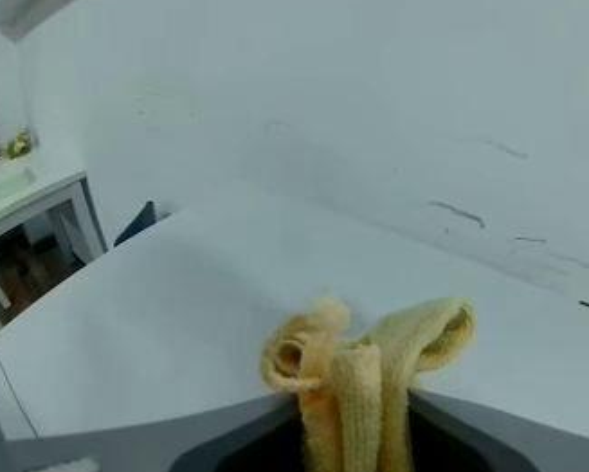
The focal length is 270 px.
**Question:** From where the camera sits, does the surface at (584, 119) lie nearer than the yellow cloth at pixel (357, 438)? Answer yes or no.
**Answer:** No

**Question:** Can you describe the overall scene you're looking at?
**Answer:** I'm looking over a plain white surface with a curved edge, set beside a pale wall that has several dark scuff marks. A soft yellow cloth is bunched up at my gripper in the foreground. Off to the left there is another light-coloured table with a small yellowish-green item on it.

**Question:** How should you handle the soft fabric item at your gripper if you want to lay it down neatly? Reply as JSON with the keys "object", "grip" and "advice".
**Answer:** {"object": "yellow cloth", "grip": "gentle but secure pinch", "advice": "Move slowly, lower it until the fabric touches the surface, then open the gripper and check that no folds are caught before pulling away."}

